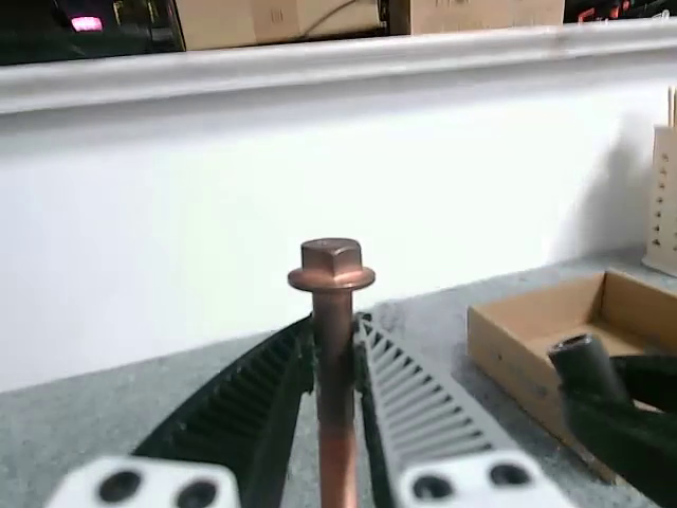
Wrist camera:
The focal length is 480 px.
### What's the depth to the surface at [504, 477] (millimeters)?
I'd say 73 mm.

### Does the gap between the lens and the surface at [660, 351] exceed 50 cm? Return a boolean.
False

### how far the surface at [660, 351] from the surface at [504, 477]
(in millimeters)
It comes to 391 mm.

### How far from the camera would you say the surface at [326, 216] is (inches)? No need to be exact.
It's 19 in away.

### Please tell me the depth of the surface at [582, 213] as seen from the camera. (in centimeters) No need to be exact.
57 cm.

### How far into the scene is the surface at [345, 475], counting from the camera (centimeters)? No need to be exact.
It's roughly 12 cm from the lens.

